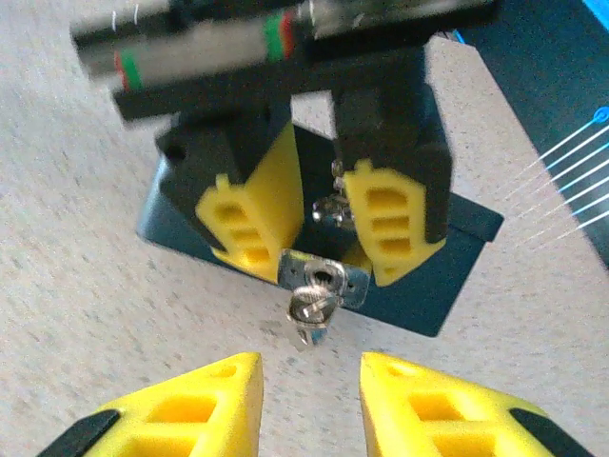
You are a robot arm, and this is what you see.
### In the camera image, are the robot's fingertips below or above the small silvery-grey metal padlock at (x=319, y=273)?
Below.

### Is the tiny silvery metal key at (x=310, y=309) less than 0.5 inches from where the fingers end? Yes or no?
No.

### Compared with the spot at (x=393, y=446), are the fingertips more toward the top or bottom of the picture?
Top.

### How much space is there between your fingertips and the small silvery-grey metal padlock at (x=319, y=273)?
1.5 inches.

